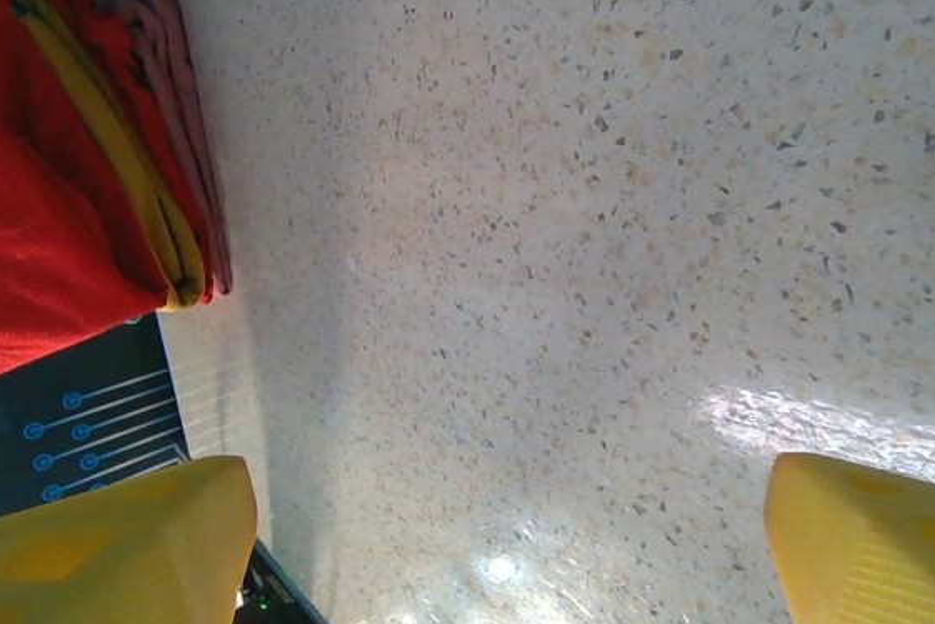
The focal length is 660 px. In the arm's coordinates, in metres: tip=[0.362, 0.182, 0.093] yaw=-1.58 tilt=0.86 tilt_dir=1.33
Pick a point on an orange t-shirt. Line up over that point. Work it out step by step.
Orange t-shirt: pixel (47, 206)
Spot straight below the gripper: (784, 330)
Gap right in the picture ~ -0.344 m
Gap up in the picture ~ -0.012 m (as if seen from straight overhead; perspective puts the point's pixel above the landing spot)
Picture right, in the arm's axes = (cos(yaw), sin(yaw)) = (cos(-1.58), sin(-1.58)) = (-0.009, -1.000)
Picture up, in the arm's axes = (-sin(yaw), cos(yaw)) = (1.000, -0.009)
Move = gap right * picture right + gap up * picture up = -0.344 * (-0.009, -1.000) + (-0.012) * (1.000, -0.009) = (-0.009, 0.344) m
Target = tip + move = (0.362, 0.182) + (-0.009, 0.344) = (0.353, 0.526) m
Distance to move = sqrt((-0.009)**2 + 0.344**2) = 0.344 m
Lined up before the move (within 0.02 m)? 0.344 >= 0.02, so no
